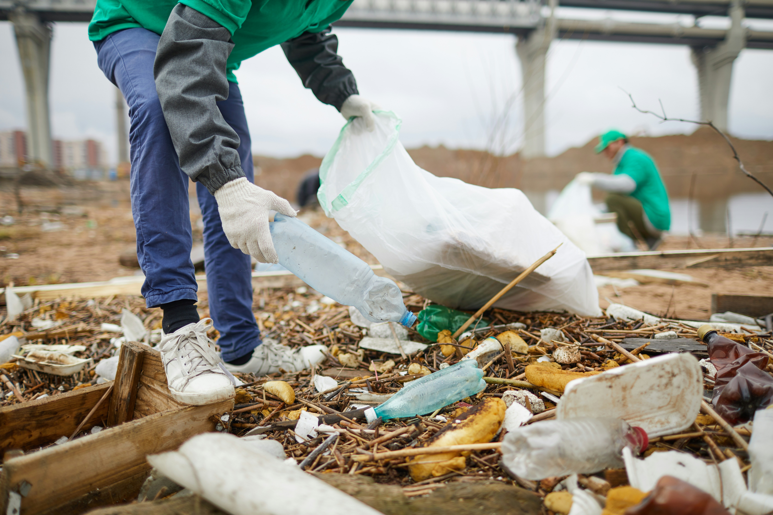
* **sensor-to-styrofoam piece near (641, 394) distance:** 29.5 in
* **distance from camera to the teal plastic bottle near (431, 392):** 37.0 in
* **farther from camera (the clear plastic bottle near (336, 272) vs the gray jacket sleeve near (196, 96)):** the clear plastic bottle
* **the point at (185, 381) depth value:** 33.5 in
